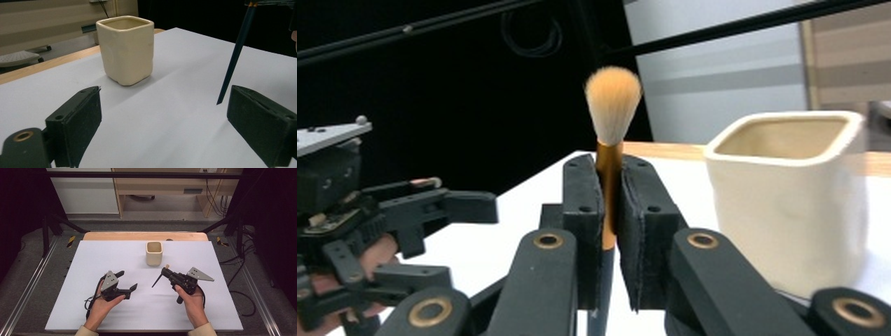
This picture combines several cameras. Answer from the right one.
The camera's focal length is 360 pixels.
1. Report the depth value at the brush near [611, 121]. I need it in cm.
8.9
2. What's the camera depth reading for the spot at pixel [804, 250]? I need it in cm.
22.2
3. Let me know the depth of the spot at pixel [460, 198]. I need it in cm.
26.5
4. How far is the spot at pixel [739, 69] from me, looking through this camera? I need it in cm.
145.8
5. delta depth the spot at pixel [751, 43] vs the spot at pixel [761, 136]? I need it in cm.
109.5
